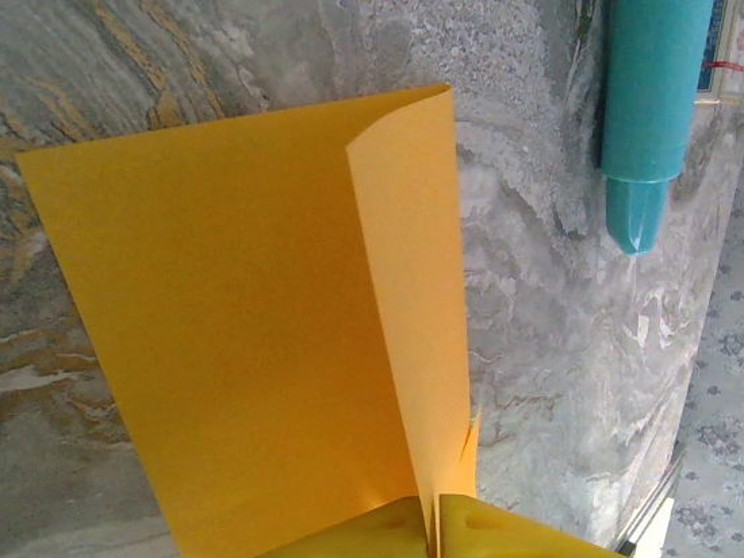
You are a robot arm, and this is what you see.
Q: distance left right from fingers to the teal tube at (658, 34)?
A) right by 7.9 cm B) left by 7.9 cm
A: A
Q: how should the end effector move to reach the paper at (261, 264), relative to itself
A) left by 3.1 cm, down by 4.1 cm, forward by 2.0 cm B) right by 3.1 cm, up by 4.1 cm, forward by 2.0 cm C) right by 3.1 cm, down by 4.1 cm, forward by 2.0 cm D) left by 3.1 cm, up by 4.1 cm, forward by 2.0 cm
A: D
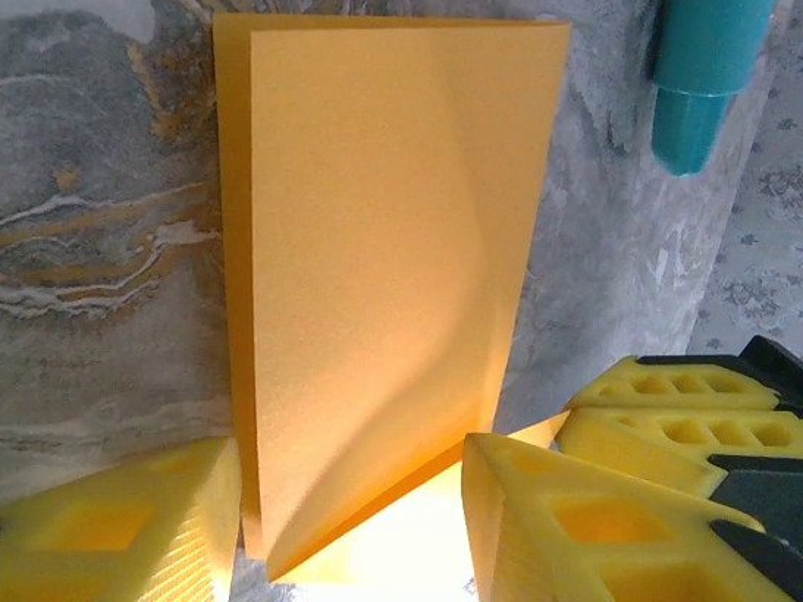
Q: distance left right from fingers to the paper at (383, 143)?
A: right by 0.5 cm
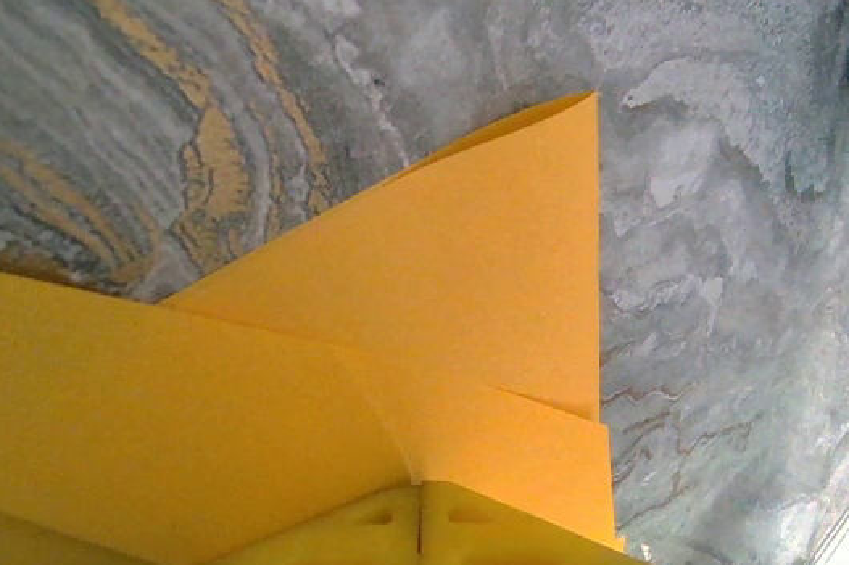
Q: distance left right from fingers to the paper at (459, 264)?
A: right by 0.5 cm
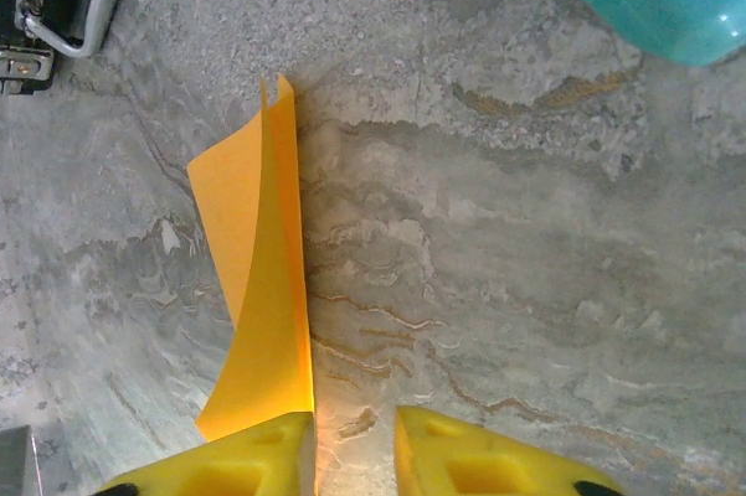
Q: distance left right from fingers to the paper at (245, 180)?
A) right by 4.1 cm B) left by 4.1 cm
A: B
